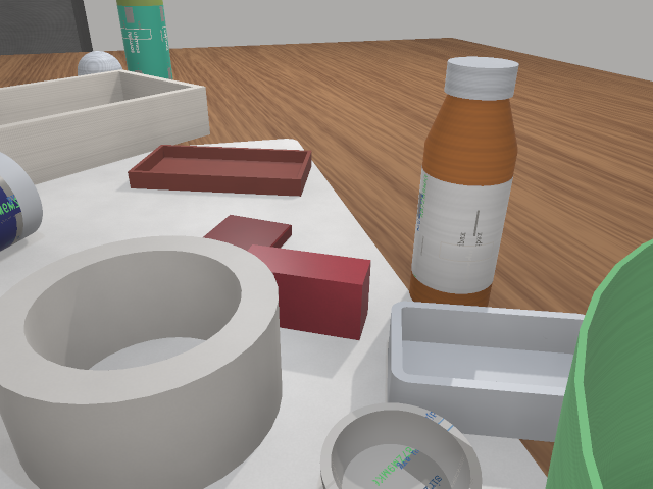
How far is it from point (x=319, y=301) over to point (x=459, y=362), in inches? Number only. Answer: 2.7
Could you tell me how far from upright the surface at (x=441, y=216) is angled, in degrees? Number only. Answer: 0
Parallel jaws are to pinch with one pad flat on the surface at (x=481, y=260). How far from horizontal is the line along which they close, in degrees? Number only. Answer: 0
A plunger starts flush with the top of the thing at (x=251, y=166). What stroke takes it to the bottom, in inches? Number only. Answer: 0.4
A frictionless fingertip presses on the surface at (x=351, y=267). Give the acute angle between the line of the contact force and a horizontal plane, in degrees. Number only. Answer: 90
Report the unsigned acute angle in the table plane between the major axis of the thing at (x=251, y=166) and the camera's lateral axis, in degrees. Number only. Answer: 5
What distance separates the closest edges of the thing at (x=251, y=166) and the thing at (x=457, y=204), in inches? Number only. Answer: 5.5
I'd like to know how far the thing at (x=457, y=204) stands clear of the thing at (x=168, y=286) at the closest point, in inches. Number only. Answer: 3.3
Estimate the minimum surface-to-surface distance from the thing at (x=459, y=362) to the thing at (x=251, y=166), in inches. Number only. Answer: 7.2
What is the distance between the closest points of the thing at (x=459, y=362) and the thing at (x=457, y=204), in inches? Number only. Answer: 0.9
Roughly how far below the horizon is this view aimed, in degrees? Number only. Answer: 29
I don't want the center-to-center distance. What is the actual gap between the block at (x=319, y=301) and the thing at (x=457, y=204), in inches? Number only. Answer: 1.1
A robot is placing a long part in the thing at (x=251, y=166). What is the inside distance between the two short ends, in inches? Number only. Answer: 5.1
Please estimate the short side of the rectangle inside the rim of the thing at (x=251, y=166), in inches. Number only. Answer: 2.5
